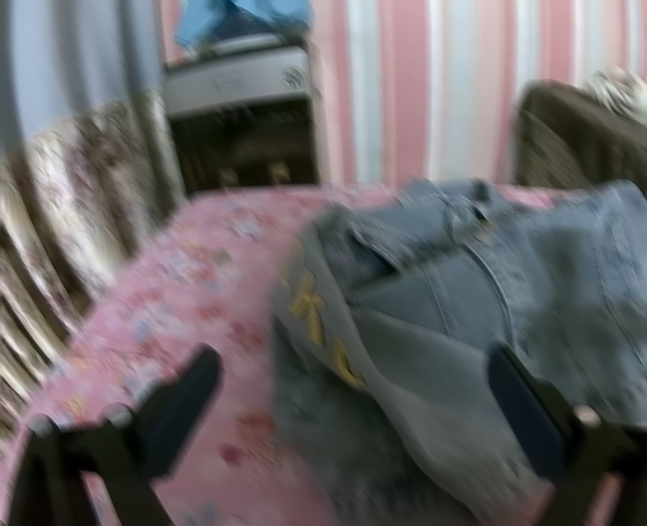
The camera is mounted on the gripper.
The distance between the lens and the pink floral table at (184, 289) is 39.8 centimetres.
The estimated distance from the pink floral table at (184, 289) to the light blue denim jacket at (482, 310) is 35.1 centimetres.
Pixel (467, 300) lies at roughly 24.9 centimetres from the camera.
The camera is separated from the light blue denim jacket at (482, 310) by 24.0 centimetres.
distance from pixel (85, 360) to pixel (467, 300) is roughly 42.8 centimetres
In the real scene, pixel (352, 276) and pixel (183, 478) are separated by 25.3 centimetres, point to point.
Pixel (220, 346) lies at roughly 31.6 centimetres from the camera.
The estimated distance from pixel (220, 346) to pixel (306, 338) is 12.1 centimetres.
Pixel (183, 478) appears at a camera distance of 20.3 centimetres.
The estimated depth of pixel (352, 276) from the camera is 33.3 centimetres.
